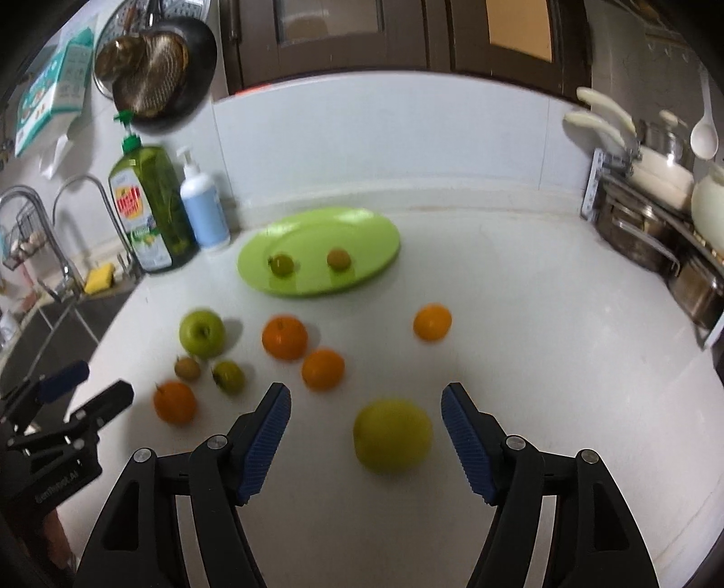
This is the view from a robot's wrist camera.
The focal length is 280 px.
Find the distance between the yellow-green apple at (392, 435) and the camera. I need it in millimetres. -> 146
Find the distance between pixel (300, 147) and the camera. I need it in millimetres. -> 392
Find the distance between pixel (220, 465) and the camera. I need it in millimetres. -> 63
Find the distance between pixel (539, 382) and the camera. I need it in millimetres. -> 205
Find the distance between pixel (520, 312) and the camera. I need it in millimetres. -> 269
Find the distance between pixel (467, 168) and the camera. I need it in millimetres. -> 425
